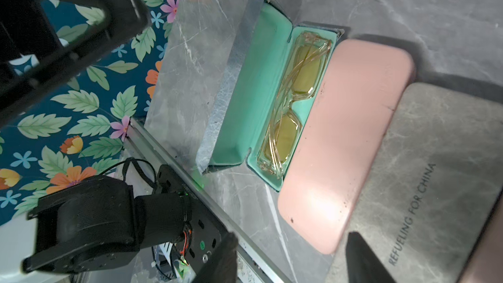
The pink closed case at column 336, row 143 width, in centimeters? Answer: 6.3 centimetres
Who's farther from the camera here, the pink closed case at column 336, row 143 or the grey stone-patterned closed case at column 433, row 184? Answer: The pink closed case
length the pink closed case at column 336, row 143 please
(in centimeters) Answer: 15.8 centimetres
